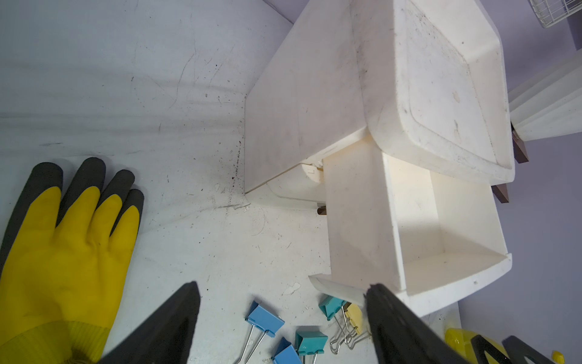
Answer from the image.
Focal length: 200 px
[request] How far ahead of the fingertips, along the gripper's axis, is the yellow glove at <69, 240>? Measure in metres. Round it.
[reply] 0.09 m more.
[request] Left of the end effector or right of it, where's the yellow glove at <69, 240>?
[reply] The yellow glove at <69, 240>? left.
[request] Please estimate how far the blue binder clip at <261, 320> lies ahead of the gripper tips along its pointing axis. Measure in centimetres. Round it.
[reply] Still 11 cm.
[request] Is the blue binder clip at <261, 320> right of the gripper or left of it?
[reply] Left!
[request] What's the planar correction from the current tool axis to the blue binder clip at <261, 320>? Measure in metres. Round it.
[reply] It's 0.04 m left and 0.21 m down.
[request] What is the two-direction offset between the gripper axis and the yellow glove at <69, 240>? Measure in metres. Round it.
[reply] You'd move 0.21 m left and 0.05 m down.
